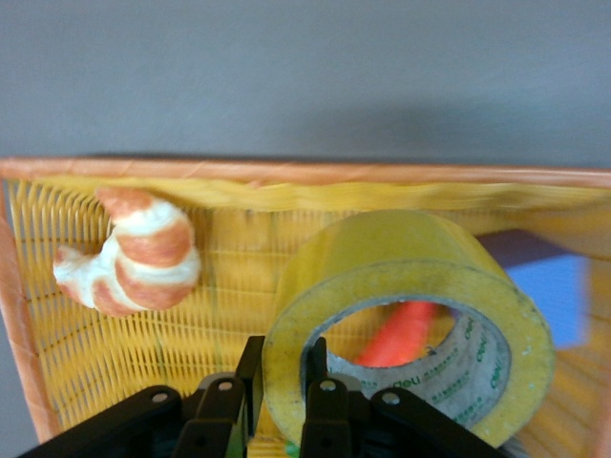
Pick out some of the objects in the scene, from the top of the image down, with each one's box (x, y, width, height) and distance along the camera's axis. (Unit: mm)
yellow wicker basket: [0, 158, 611, 300]; 275 mm
croissant: [53, 187, 147, 130]; 231 mm
red carrot: [356, 302, 79, 65]; 269 mm

